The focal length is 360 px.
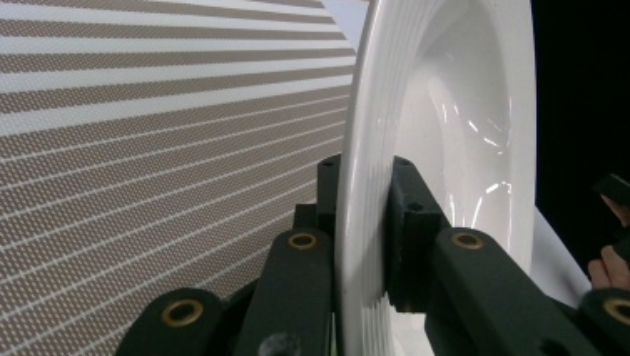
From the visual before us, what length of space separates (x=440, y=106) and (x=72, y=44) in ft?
0.675

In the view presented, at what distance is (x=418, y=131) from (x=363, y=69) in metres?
0.094

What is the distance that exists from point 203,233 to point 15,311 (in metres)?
0.082

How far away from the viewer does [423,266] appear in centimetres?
8.0

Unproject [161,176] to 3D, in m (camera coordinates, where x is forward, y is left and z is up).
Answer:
(0.202, 0.084, 0.001)

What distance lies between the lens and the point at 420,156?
16.4cm

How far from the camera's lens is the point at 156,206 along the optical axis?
0.630ft

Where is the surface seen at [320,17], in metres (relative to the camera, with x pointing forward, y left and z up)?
(0.401, -0.006, 0.177)

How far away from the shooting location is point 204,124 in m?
0.236

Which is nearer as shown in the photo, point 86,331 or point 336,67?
point 86,331

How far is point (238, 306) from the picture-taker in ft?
0.224

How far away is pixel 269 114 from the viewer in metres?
0.278

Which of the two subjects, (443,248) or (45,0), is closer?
(443,248)

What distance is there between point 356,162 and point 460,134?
0.129 meters

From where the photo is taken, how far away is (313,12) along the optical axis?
0.398 meters

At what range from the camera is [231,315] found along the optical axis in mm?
66

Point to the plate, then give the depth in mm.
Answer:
(438, 106), 175 mm

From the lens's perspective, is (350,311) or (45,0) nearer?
(350,311)
